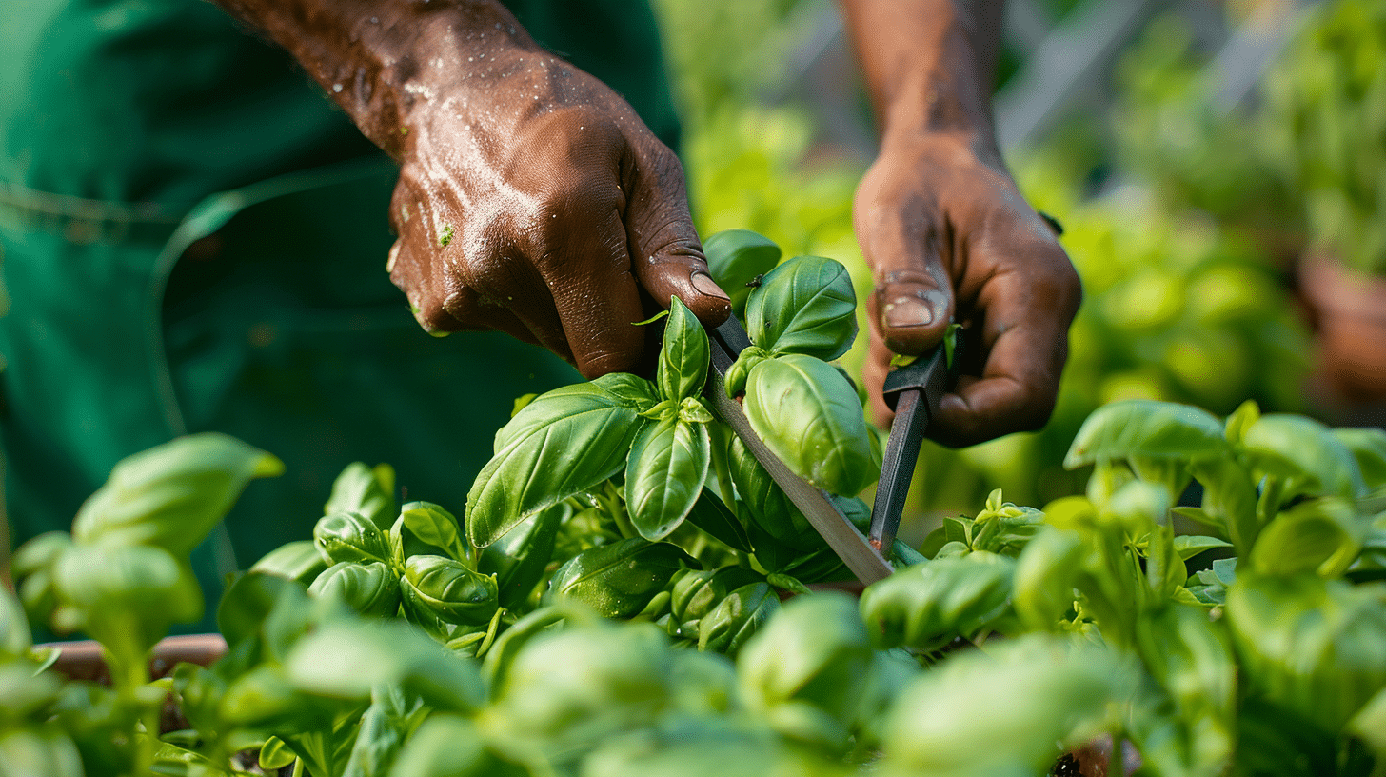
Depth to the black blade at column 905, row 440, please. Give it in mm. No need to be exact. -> It's 504 mm away.
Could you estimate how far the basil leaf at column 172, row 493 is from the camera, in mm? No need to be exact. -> About 347 mm from the camera.
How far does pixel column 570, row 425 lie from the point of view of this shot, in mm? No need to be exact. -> Somewhere near 439 mm.
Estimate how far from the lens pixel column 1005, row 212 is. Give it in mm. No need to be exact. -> Somewhere near 647 mm.
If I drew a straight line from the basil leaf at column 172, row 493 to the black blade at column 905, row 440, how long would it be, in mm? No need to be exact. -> Around 282 mm.
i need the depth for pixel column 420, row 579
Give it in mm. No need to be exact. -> Depth: 442 mm.
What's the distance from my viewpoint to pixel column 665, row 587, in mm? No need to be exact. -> Close to 472 mm.
